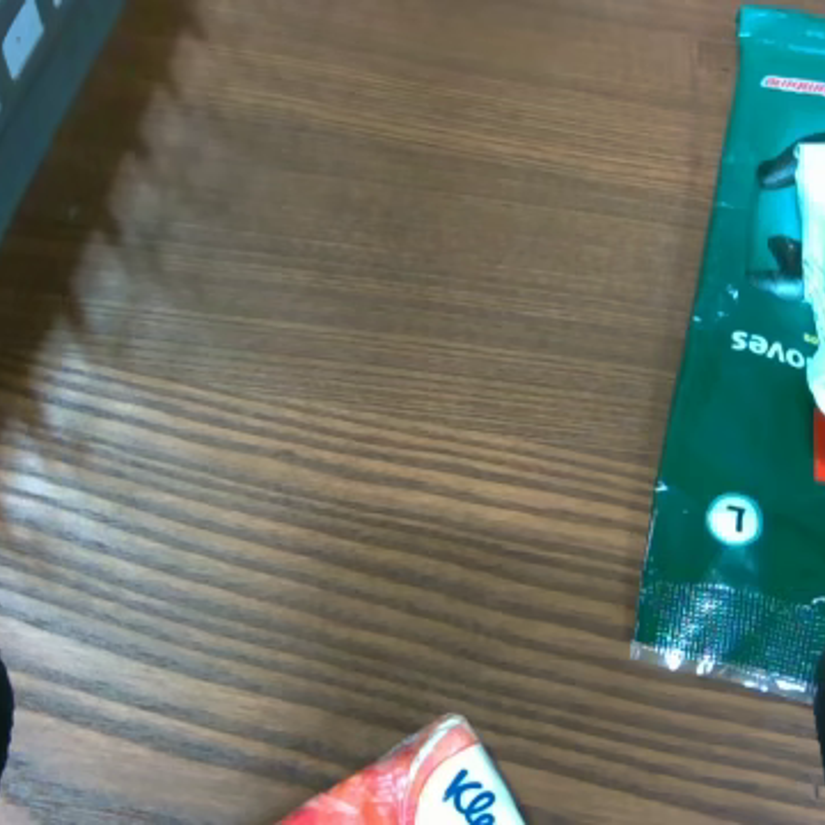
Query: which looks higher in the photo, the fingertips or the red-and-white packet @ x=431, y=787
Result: the fingertips
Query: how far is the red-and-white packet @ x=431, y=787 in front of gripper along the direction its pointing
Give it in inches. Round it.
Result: 2 in
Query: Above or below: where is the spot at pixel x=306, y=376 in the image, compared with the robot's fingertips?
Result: above
